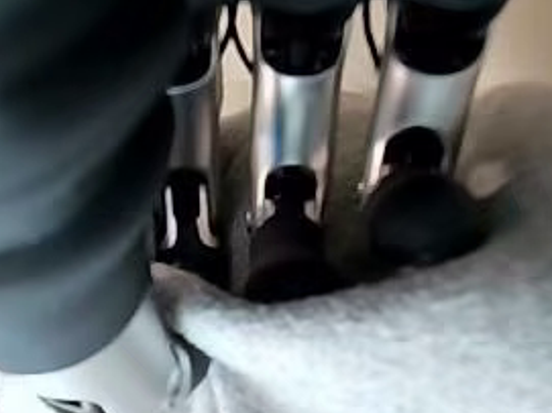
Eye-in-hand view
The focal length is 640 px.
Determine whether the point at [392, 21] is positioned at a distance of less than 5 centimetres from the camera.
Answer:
nope
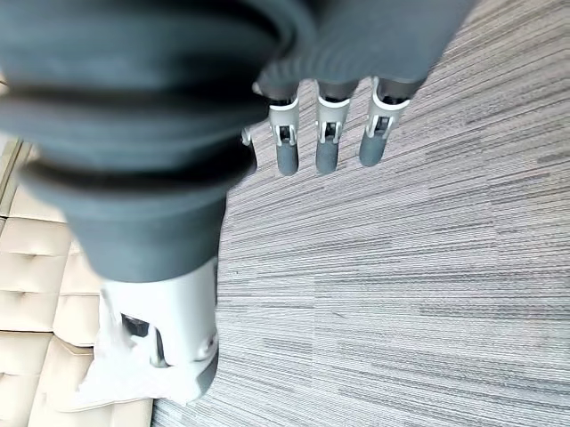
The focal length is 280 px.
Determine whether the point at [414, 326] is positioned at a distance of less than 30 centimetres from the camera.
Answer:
nope
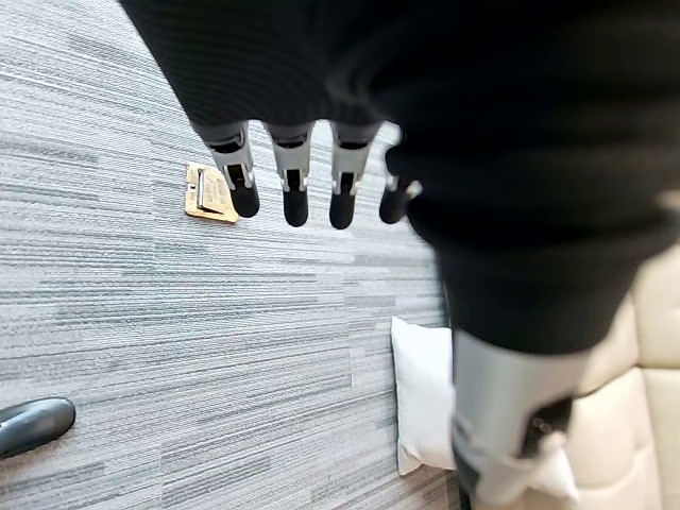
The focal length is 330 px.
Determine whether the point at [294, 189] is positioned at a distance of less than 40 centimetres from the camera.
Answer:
yep
